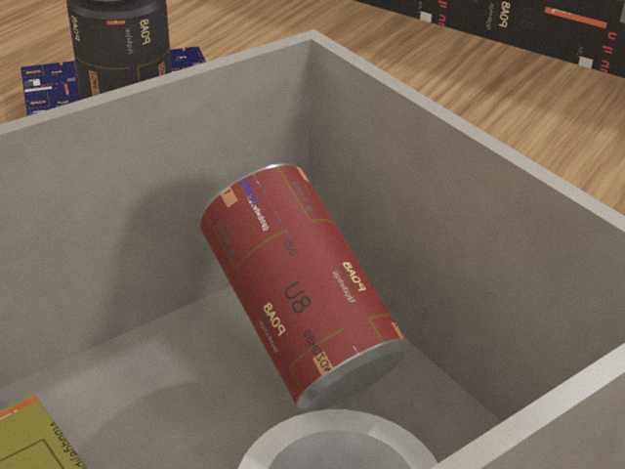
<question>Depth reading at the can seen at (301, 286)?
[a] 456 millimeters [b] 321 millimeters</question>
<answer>[a]</answer>
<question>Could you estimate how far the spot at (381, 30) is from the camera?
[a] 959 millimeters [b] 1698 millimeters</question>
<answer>[a]</answer>
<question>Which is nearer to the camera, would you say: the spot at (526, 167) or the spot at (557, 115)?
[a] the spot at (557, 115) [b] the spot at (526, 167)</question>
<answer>[b]</answer>
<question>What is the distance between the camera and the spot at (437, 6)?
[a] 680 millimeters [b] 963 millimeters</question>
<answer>[b]</answer>
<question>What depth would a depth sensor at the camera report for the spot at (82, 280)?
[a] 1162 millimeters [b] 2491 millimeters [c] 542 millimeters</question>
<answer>[c]</answer>
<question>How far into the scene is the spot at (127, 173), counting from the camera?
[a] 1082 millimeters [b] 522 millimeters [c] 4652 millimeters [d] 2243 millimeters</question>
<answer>[b]</answer>
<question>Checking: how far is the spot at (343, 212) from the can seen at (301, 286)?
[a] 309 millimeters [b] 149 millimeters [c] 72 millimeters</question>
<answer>[b]</answer>
